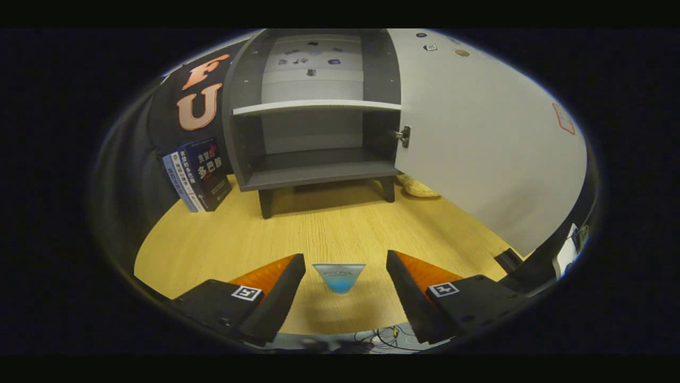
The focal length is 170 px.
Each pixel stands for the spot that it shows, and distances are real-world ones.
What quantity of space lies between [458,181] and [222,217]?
0.572m

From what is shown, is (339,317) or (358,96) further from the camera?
(358,96)

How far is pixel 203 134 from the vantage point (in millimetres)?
626

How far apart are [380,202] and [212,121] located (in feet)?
2.952

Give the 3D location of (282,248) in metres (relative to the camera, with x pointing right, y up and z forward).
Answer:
(-0.123, -0.115, 0.324)

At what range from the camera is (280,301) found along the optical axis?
0.266 feet

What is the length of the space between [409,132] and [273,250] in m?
0.411

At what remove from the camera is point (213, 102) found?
0.543 meters

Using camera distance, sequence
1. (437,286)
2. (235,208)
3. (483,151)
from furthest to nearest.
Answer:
(235,208) → (483,151) → (437,286)

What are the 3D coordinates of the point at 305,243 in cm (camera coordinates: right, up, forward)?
(-7.7, -10.6, 33.7)

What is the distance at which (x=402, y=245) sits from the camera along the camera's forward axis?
1.074ft

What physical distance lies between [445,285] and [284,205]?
44.3 cm

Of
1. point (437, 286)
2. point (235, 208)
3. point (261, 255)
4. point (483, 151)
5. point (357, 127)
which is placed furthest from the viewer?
point (357, 127)

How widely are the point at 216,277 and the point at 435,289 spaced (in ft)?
1.183

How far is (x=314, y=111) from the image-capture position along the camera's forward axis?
55.7 centimetres

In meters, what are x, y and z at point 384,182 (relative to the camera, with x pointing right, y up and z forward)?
(0.112, 0.051, 0.460)

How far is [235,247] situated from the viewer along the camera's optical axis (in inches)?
12.42

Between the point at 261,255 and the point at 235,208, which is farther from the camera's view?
the point at 235,208

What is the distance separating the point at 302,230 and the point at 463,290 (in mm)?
347

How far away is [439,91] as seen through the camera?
223 millimetres

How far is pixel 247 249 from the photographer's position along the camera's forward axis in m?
0.314

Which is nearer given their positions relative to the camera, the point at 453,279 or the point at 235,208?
the point at 453,279

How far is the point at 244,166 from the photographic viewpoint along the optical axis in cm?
35.3
